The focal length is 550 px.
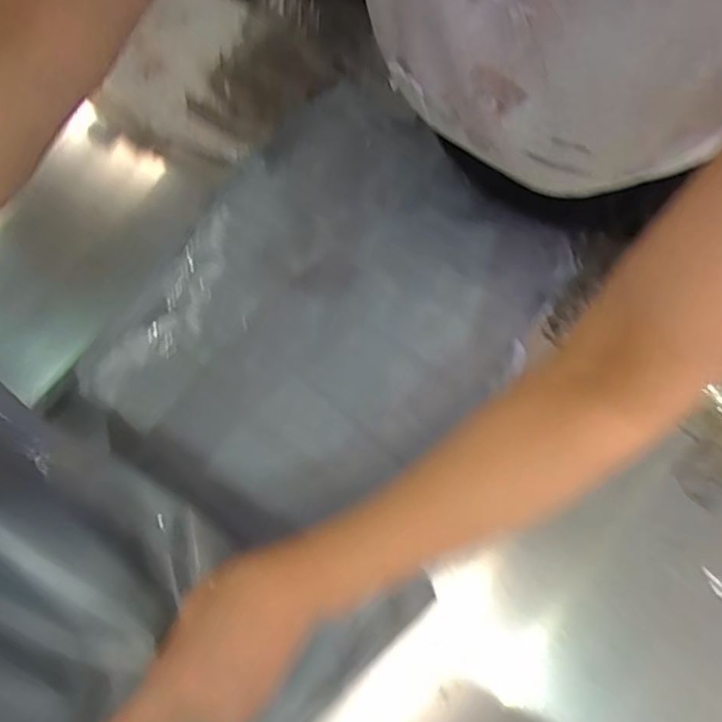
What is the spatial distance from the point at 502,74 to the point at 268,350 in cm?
30.9

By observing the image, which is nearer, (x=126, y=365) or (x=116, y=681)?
(x=116, y=681)

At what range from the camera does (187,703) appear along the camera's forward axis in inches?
11.34

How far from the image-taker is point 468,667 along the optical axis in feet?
1.670

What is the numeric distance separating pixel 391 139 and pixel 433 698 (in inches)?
21.98

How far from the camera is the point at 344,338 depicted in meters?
0.512

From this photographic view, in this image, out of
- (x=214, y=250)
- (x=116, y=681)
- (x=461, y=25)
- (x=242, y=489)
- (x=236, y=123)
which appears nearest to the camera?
(x=461, y=25)

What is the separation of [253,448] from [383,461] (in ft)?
0.383

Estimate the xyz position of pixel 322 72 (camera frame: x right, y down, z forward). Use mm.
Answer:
(-45, -336, 639)

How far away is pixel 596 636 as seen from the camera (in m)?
0.504

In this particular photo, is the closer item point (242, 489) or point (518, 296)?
point (242, 489)

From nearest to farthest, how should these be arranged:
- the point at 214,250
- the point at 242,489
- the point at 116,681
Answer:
the point at 116,681 < the point at 242,489 < the point at 214,250

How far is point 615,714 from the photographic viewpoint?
18.67 inches

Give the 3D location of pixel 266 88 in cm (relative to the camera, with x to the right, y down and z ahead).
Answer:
(-11.0, -31.9, 64.1)

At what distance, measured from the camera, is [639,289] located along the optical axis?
26.7cm

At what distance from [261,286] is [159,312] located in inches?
3.90

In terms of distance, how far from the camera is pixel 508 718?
49.5 centimetres

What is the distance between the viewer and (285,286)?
1.762ft

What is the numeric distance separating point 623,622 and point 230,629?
0.382 meters

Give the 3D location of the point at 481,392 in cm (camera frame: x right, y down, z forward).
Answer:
(11.3, 3.0, 51.3)

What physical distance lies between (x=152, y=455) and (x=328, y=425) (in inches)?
6.37

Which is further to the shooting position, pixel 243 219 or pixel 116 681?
pixel 243 219

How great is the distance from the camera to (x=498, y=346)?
0.529 metres
